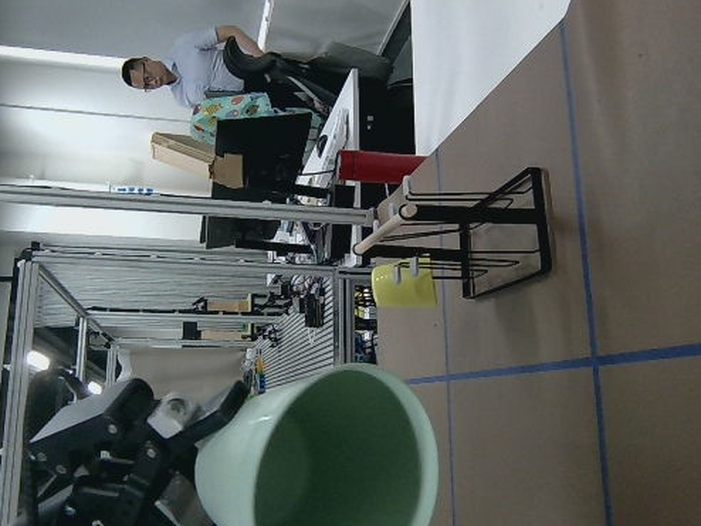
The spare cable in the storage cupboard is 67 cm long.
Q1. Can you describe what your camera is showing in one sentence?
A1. A sideways view of a workspace shows a pale green cup by a black gripper, a black wire rack, a yellow cup and a red object on a brown surface, with a person in the background.

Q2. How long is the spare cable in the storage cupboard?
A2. The spare cable is 67 cm long.

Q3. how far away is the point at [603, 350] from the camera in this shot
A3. 678 millimeters

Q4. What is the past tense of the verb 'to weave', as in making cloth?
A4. Wove

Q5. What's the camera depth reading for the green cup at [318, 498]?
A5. 279 millimeters

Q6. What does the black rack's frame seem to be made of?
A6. Metal wire

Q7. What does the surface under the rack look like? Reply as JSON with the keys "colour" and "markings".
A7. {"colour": "brown", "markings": "blue lines"}

